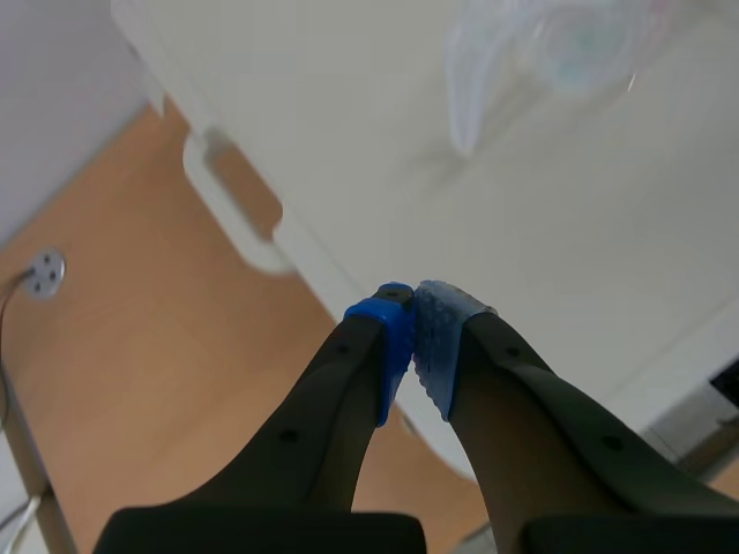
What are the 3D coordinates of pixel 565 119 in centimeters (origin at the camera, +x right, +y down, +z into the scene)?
(11.0, -9.5, 25.8)

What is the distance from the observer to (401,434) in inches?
18.21

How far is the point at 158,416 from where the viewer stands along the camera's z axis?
538 mm

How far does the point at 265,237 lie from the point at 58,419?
0.483 meters

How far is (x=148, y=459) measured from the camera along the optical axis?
1.739 ft

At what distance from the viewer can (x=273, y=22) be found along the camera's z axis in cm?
33.7

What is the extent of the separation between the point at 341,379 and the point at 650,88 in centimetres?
26.2

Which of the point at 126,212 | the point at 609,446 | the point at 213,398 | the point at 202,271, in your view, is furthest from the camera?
the point at 126,212

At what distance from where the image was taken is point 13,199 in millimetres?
638

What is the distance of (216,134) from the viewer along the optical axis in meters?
0.328

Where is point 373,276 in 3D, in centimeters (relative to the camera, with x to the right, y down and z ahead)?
(0.0, -0.6, 26.8)

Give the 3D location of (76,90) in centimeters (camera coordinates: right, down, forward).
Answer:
(-38.7, -25.6, 58.7)

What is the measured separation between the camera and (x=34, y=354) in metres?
0.617

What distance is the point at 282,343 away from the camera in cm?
51.3

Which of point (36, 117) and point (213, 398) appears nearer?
point (213, 398)

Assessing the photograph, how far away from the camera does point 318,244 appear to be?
28.3cm

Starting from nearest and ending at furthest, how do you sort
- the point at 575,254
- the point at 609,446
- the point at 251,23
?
the point at 609,446, the point at 575,254, the point at 251,23

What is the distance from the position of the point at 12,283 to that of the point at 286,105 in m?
0.593

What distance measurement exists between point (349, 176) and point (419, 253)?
71 millimetres

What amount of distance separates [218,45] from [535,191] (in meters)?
0.265

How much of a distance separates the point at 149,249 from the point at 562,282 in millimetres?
533

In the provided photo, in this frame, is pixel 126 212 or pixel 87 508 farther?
pixel 126 212
